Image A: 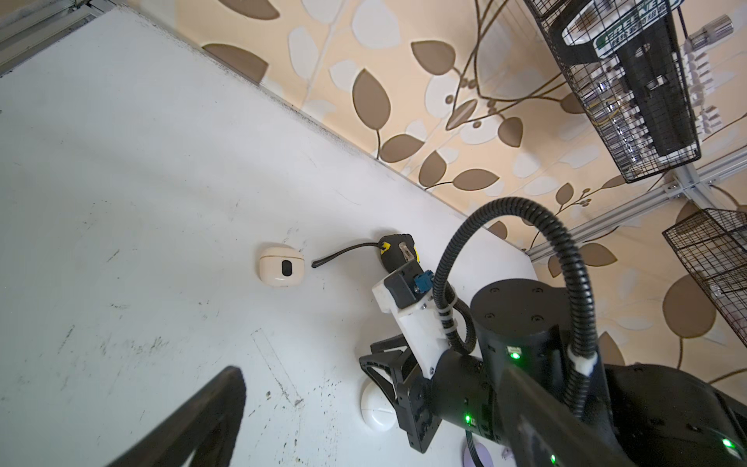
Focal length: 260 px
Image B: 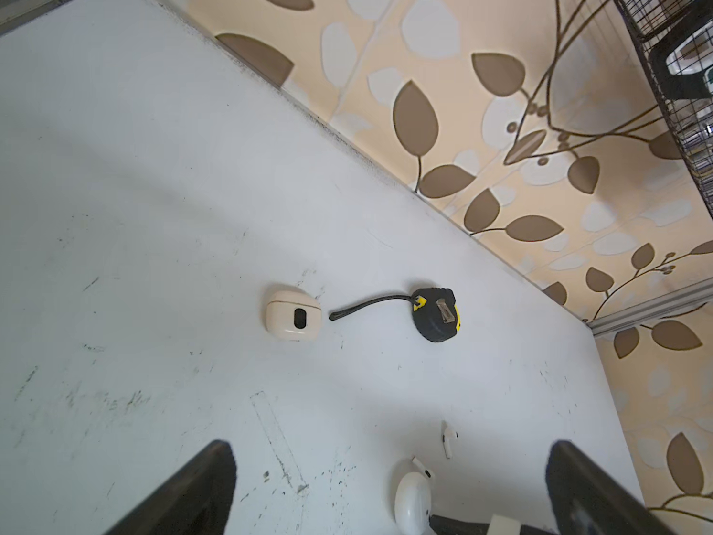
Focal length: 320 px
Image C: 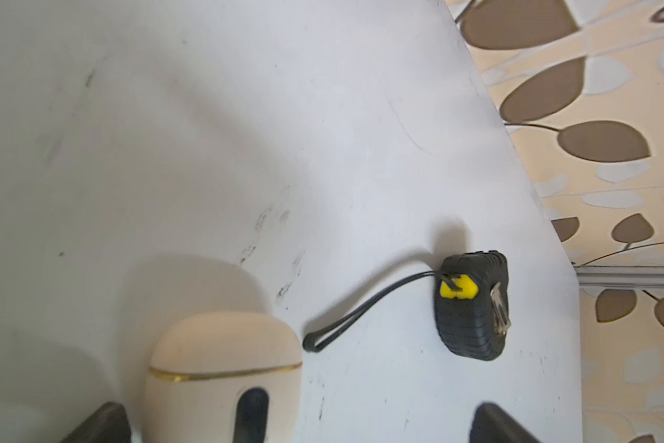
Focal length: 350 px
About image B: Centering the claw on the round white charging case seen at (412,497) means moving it 2.2 centimeters right and 23.1 centimeters down.
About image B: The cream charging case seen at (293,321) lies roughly 22.5 centimeters from the fingertips.
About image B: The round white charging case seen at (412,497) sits 31.1 centimeters from the camera.
